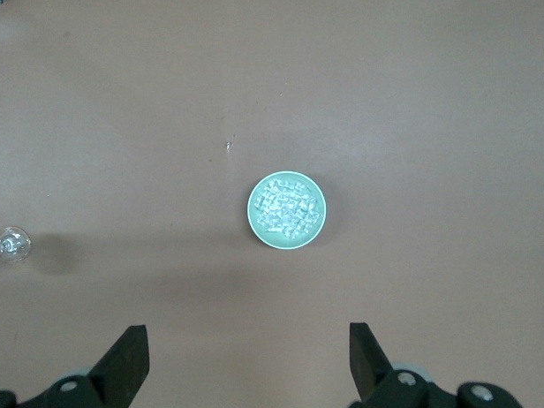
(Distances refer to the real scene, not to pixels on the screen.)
direct distance the spot at (445, 158)–the spot at (98, 231) - 26.2 inches
the spot at (72, 331) → the spot at (341, 225) length - 22.4 inches
the spot at (185, 196) distance from the spot at (34, 390) - 20.1 inches
the spot at (445, 158) z-depth - 24.5 inches
